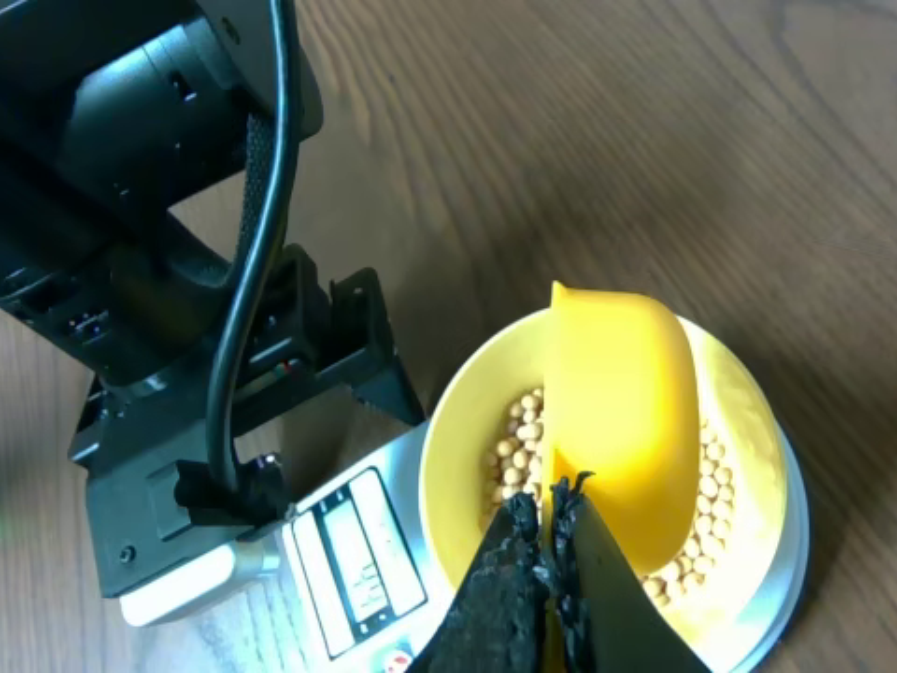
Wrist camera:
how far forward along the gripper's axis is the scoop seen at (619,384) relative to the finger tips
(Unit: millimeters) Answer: 28 mm.
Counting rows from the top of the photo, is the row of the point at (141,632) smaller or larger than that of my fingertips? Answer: Larger.
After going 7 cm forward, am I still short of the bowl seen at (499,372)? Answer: Yep.
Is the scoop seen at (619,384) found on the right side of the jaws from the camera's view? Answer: Yep.
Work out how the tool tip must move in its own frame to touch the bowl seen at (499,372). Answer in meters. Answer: 0.010 m left, 0.039 m down and 0.133 m forward.
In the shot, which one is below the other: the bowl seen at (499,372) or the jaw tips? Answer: The jaw tips.
